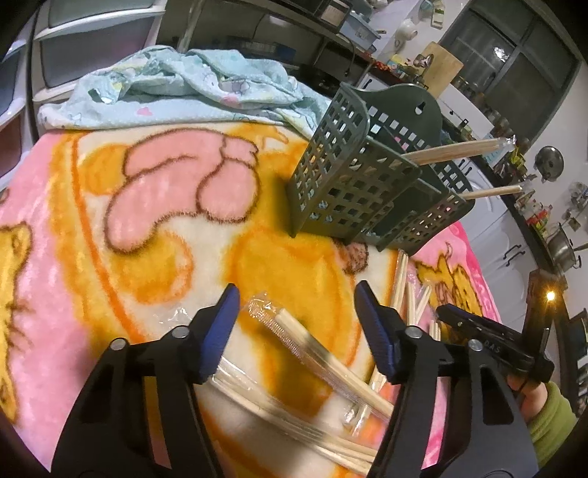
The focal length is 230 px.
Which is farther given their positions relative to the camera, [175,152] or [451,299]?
[451,299]

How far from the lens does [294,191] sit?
0.214 meters

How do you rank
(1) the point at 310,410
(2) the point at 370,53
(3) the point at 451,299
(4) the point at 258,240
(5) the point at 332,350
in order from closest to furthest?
(1) the point at 310,410, (5) the point at 332,350, (4) the point at 258,240, (3) the point at 451,299, (2) the point at 370,53

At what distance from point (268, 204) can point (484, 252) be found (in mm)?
1425

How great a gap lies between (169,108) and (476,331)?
42.8 centimetres

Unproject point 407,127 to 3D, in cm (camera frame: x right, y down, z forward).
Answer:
(11.5, -10.9, 19.2)

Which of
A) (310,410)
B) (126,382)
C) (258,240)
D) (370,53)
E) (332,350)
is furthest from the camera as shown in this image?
(370,53)

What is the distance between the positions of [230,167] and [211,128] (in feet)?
0.242

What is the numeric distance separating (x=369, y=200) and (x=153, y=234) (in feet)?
0.551

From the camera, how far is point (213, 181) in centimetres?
19.2

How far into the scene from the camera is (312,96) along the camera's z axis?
1.165 feet

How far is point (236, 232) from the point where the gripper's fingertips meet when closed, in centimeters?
7.1

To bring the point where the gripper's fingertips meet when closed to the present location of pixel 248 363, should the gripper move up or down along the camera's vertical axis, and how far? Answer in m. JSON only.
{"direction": "down", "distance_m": 0.044}

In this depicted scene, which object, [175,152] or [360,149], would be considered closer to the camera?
[360,149]

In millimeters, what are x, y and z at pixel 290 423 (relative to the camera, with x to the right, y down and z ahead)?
(-2, 113, 100)

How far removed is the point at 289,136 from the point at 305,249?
18.3 centimetres

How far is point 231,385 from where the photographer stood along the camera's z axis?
102mm

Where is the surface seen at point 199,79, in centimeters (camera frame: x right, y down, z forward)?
(-13.3, -21.8, 24.4)

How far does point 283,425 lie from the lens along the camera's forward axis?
9.8 centimetres

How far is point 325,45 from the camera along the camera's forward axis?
1103mm

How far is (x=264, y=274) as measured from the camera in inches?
6.39

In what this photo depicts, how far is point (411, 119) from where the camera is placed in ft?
0.605

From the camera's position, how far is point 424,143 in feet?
0.686

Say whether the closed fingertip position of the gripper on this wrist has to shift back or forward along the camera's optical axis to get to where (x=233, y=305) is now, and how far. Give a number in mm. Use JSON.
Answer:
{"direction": "back", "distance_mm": 26}

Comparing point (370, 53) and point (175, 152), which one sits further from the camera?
point (370, 53)

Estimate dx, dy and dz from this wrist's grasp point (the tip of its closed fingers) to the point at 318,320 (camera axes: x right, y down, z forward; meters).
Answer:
(0.019, 0.029, 0.029)

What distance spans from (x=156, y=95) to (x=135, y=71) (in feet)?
0.281
